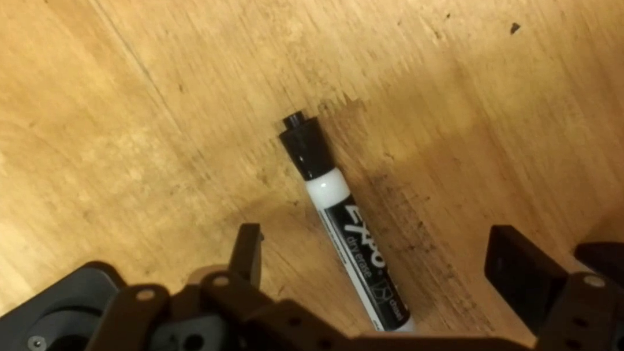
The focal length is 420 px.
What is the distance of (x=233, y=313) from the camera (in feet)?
0.33

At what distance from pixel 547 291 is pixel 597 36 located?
117mm

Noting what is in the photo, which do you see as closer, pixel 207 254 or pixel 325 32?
pixel 325 32

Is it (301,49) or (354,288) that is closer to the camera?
(301,49)

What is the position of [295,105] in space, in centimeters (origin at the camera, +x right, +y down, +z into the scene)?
(-0.7, -3.1, 18.7)

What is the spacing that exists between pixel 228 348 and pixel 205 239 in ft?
0.30

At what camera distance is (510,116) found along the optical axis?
187 mm

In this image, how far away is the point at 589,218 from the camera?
0.643ft

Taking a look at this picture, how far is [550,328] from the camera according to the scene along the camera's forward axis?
90 mm

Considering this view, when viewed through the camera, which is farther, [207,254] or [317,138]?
[207,254]

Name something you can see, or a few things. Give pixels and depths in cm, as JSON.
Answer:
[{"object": "marker", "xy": [351, 230], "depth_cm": 18.0}]

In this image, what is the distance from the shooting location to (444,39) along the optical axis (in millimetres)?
181

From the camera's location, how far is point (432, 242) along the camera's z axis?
0.20 meters

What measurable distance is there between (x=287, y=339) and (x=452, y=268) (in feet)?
0.45

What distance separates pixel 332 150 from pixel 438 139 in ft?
0.15

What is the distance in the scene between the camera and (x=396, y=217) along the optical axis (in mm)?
197

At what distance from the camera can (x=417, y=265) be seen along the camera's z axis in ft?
0.66

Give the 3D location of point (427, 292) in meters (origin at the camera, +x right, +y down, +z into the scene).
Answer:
(0.055, 0.056, 0.204)
